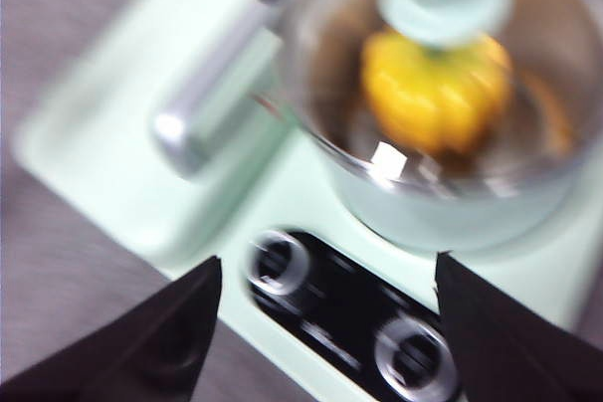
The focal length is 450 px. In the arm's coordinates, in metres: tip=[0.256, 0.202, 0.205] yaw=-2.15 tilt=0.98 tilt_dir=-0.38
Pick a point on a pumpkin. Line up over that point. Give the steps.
Pumpkin: at (437, 92)
Going straight down, the gripper lands at: (389, 347)
Error right in the image ≈ 0.038 m
Error up in the image ≈ 0.118 m
Image right, in the arm's axes = (cos(yaw), sin(yaw)) = (cos(-2.15), sin(-2.15)) = (-0.547, -0.837)
Image up, in the arm's axes = (-sin(yaw), cos(yaw)) = (0.837, -0.547)
Move = error right * image right + error up * image up = 0.038 * (-0.547, -0.837) + 0.118 * (0.837, -0.547) = (0.078, -0.096) m
New position = tip + move = (0.256, 0.202) + (0.078, -0.096) = (0.334, 0.106) m
Length of the move = sqrt(0.078^2 + (-0.096)^2) = 0.124 m
Lined up to begin with (within 0.02 m)? 0.124 >= 0.02, so no
